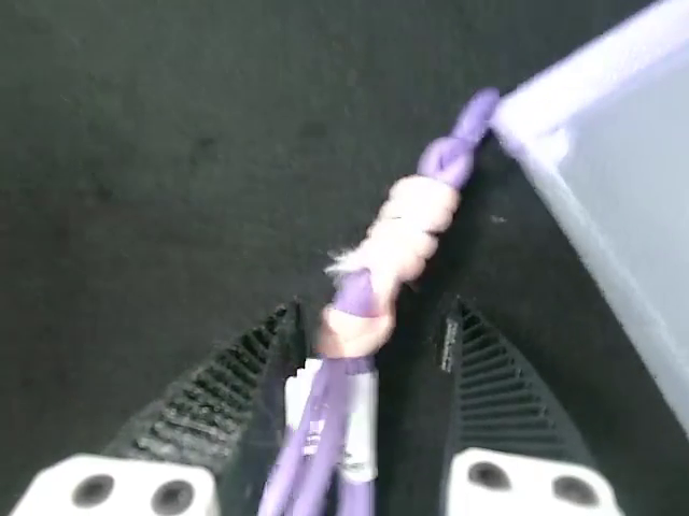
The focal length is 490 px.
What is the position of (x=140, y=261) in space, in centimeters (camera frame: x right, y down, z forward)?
(-6.2, 0.3, 15.5)

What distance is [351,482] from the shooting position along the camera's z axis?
0.438ft

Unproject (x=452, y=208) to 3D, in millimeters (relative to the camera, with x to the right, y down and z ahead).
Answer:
(30, -12, 129)

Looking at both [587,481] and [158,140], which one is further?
[158,140]

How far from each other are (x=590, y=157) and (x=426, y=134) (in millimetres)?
44

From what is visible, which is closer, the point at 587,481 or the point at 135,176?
the point at 587,481

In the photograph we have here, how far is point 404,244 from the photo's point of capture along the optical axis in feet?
0.416

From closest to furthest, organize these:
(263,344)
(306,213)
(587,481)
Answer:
(587,481), (263,344), (306,213)

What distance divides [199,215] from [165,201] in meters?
0.012

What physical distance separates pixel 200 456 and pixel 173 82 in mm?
117

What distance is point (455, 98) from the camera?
13.8 cm

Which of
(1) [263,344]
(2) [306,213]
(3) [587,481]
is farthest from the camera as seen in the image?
(2) [306,213]

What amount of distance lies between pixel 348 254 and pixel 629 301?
75mm

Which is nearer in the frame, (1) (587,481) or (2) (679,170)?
(1) (587,481)

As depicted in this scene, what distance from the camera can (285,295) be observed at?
5.77 inches

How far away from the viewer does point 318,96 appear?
145 mm

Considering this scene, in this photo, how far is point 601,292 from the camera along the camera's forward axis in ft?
0.429

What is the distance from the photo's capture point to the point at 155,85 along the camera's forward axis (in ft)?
0.508

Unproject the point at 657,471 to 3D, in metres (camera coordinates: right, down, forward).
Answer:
(0.083, 0.058, 0.127)

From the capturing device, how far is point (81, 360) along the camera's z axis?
158 millimetres

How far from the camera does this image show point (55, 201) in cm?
16.1

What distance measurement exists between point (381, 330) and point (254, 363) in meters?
0.036

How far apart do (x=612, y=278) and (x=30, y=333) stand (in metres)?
0.178
